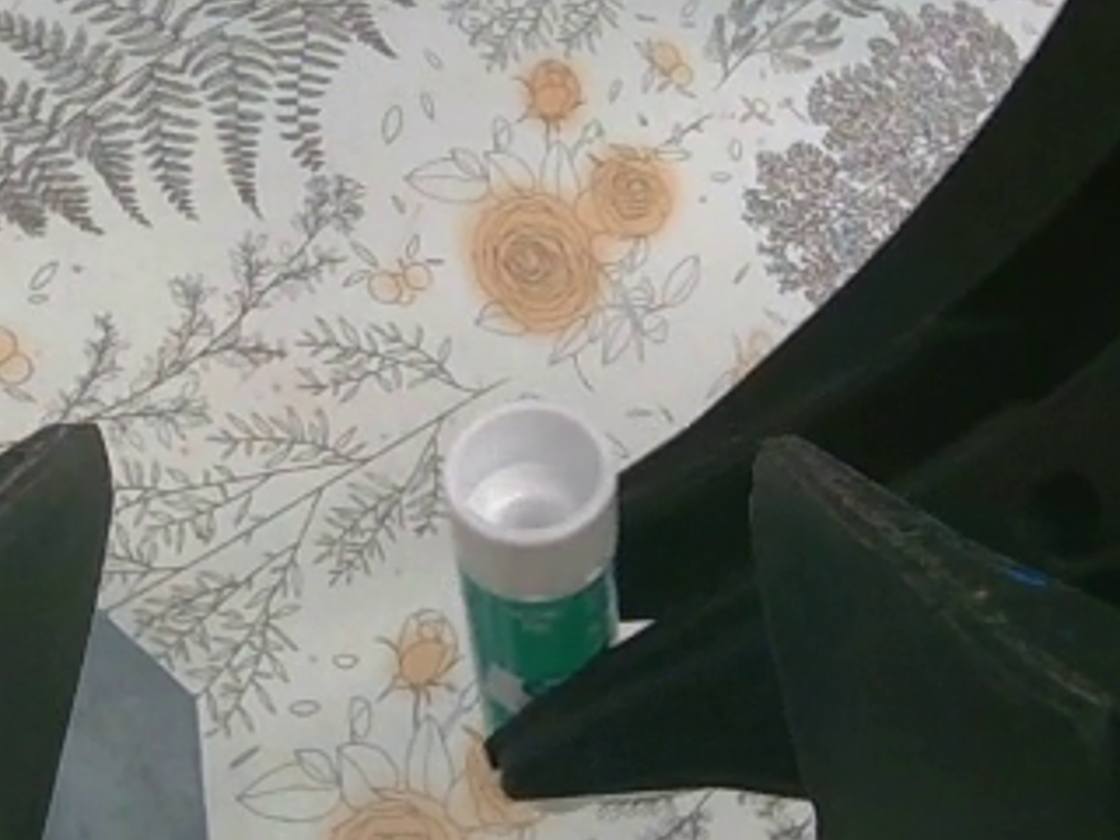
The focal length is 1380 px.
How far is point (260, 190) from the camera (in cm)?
37.8
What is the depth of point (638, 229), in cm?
41.9
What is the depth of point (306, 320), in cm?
37.2
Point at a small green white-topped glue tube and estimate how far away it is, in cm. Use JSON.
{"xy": [530, 481], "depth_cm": 15.4}
